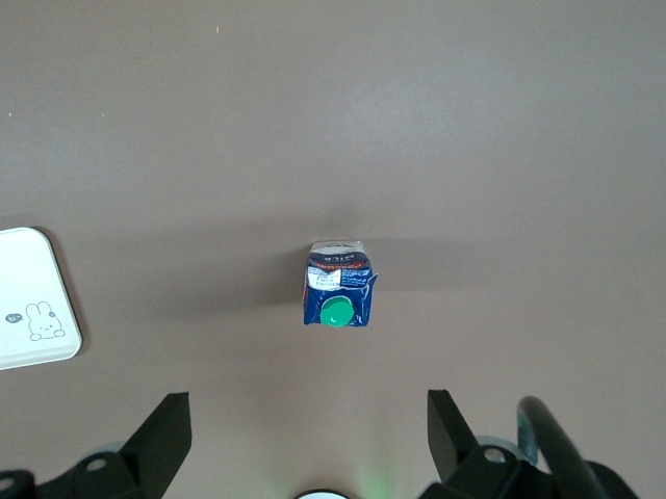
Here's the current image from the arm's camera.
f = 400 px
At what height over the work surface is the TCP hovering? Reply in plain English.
I'd estimate 44.5 cm.

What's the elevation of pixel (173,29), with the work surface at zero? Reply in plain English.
Its height is 0.0 cm.

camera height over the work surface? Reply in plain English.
The camera is at 59.1 cm.

